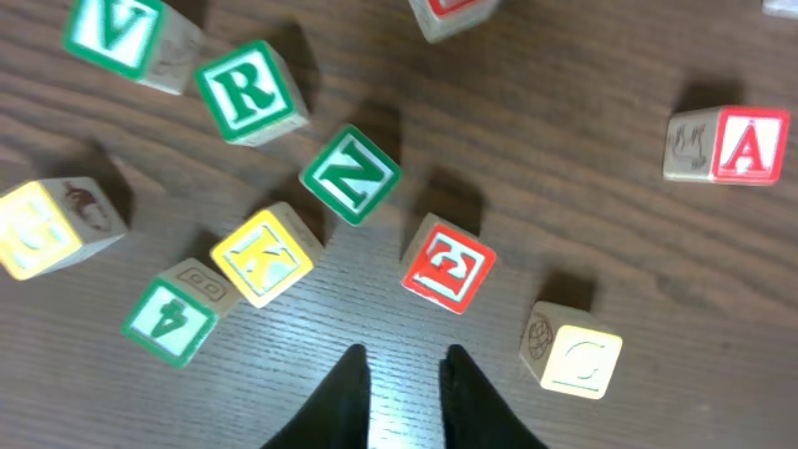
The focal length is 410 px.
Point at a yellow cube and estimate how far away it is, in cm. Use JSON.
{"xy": [267, 255], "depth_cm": 16.0}
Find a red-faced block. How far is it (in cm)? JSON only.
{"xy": [447, 261], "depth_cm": 16.4}
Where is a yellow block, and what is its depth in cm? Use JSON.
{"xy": [40, 241], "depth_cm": 15.5}
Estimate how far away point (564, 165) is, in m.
0.191
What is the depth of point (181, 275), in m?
0.170
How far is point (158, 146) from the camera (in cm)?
18.1
